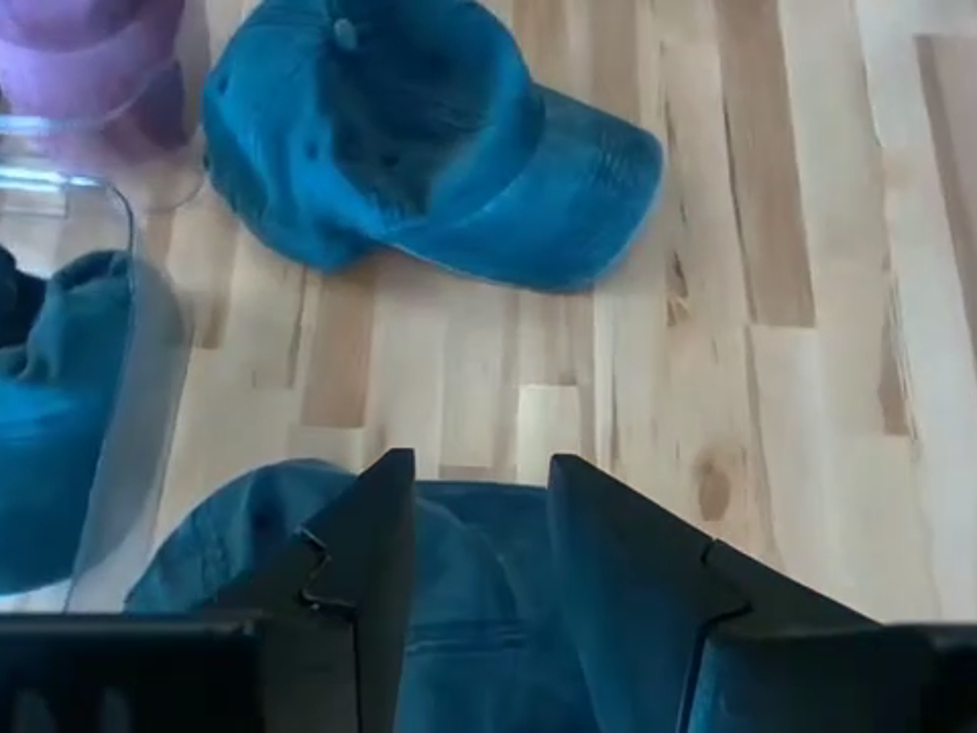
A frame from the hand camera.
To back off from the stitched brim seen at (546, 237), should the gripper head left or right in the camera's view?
left
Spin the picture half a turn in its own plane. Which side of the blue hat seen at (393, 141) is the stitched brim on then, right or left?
left
